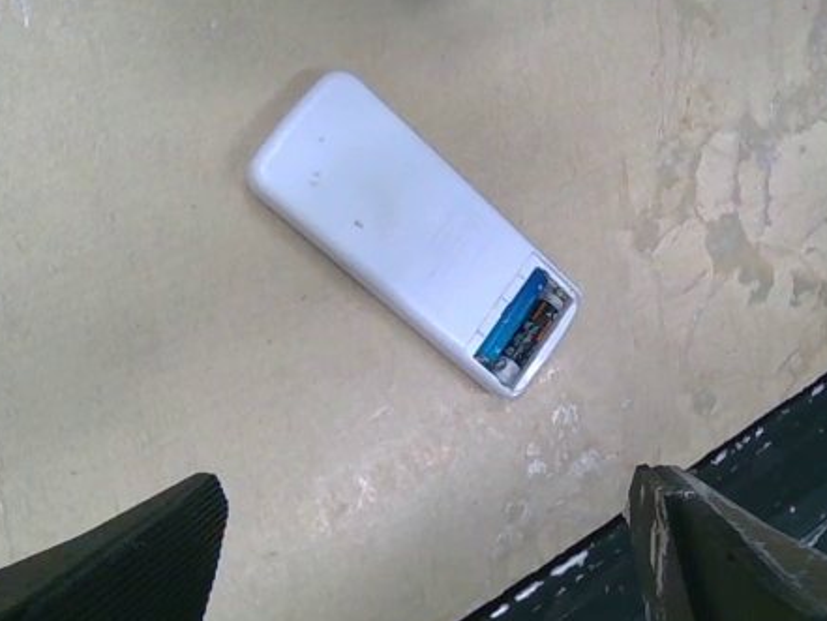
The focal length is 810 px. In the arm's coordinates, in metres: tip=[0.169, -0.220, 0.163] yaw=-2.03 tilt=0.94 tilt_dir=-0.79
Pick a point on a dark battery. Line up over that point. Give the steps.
Dark battery: at (539, 327)
Spot straight below the gripper: (278, 423)
Error right in the picture ≈ 0.099 m
Error up in the picture ≈ 0.037 m
Picture right, in the arm's axes = (cos(yaw), sin(yaw)) = (cos(-2.03), sin(-2.03)) = (-0.443, -0.896)
Picture up, in the arm's axes = (-sin(yaw), cos(yaw)) = (0.896, -0.443)
Move = error right × picture right + error up × picture up = 0.099 × (-0.443, -0.896) + 0.037 × (0.896, -0.443) = (-0.011, -0.105) m
New position = tip + move = (0.169, -0.220) + (-0.011, -0.105) = (0.158, -0.325) m
Distance to move = √((-0.011)² + (-0.105)²) = 0.106 m
Lined up before the move (within 0.02 m)? 0.106 ≥ 0.02, so no
